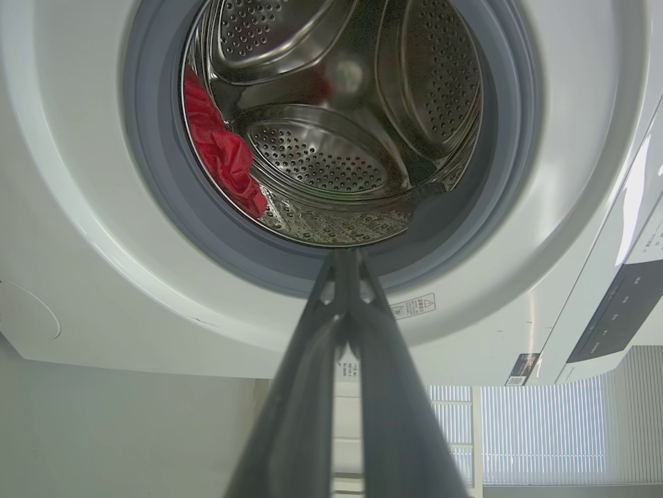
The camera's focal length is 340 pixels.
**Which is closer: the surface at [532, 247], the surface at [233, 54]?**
the surface at [532, 247]

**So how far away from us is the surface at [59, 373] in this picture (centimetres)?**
60.2 cm

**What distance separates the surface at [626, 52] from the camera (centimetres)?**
21.7 cm

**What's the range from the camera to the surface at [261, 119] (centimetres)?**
68.2 cm

